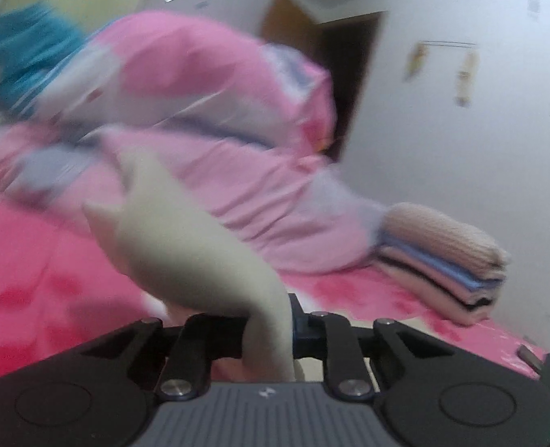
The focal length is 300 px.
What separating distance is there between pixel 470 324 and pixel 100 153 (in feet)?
2.767

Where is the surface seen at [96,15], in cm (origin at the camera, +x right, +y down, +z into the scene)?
(-115.7, -138.4, 137.7)

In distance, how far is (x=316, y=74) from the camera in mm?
789

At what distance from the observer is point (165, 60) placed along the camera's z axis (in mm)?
537

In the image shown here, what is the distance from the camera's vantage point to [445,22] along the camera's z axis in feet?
4.885

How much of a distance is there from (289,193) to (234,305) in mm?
513

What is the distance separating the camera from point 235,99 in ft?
1.981

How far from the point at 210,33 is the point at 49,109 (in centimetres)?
39.5

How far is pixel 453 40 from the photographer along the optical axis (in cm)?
145.3

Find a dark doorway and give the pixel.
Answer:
(348, 73)

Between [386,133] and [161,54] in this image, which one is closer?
[161,54]

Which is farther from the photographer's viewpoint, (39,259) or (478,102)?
(478,102)

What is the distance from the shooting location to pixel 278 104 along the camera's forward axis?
0.658m

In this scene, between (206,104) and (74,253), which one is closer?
(74,253)

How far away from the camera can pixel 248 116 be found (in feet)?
2.056

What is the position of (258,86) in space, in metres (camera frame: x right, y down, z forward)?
(-0.035, -0.305, 0.623)

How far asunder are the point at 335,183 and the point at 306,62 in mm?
399

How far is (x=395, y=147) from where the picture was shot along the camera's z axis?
71.73 inches
